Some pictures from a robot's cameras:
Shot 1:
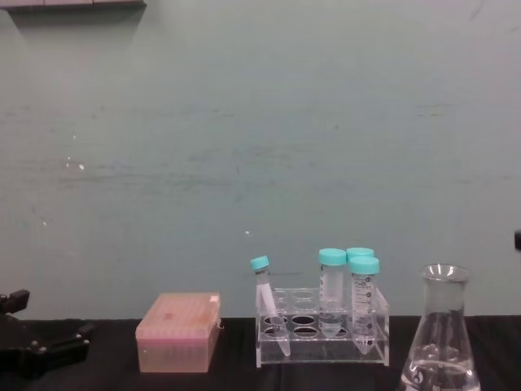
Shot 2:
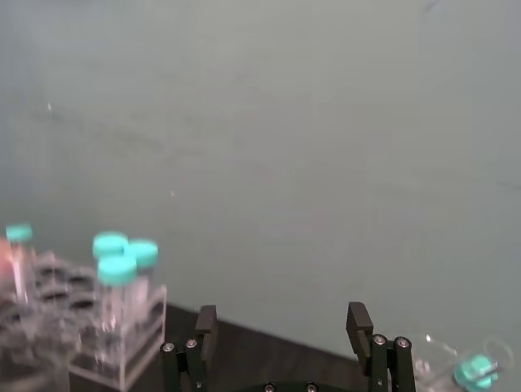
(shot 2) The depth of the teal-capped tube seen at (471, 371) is 46.7 centimetres.
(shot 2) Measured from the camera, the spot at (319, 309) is 57.5 centimetres away.
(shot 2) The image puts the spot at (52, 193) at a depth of 68.4 centimetres.
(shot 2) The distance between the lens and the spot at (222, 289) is 62.3 centimetres.
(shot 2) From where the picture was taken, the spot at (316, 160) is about 49.8 centimetres away.
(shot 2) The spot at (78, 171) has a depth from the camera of 64.3 centimetres.
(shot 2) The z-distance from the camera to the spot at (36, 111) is 63.0 centimetres.
